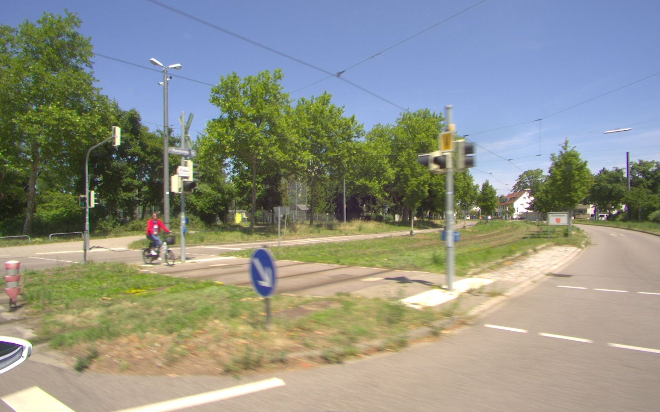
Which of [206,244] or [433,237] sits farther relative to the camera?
[433,237]

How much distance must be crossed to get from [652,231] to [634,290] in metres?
29.3

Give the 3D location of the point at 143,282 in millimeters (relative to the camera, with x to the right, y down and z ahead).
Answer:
(-4492, 1621, 8104)

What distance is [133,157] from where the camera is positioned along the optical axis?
102 ft

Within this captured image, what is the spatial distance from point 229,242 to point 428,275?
1750cm

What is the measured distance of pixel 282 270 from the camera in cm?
993

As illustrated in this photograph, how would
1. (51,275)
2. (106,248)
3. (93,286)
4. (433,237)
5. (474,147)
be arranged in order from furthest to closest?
(433,237) > (106,248) > (51,275) > (93,286) > (474,147)

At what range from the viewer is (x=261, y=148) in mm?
24665

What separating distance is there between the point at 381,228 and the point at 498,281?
3214 centimetres

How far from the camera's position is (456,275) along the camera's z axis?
28.9 feet

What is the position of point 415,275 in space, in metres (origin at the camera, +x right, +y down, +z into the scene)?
(2.27, 1.63, 9.02)

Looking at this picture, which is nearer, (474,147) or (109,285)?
(474,147)

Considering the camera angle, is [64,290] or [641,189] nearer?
[64,290]

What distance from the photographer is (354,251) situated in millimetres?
16035

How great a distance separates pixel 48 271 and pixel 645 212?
65863 millimetres

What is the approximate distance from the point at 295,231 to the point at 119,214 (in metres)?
16.0

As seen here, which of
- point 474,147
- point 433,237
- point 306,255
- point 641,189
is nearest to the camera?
point 474,147

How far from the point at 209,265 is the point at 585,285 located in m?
10.4

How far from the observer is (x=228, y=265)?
11.2 metres

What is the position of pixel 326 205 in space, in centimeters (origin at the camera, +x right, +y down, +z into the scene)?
(-57, -103, 5249)

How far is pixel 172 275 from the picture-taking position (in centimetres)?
910

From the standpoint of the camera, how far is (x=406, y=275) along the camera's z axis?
9.04 metres

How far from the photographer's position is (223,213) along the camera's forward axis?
38457mm
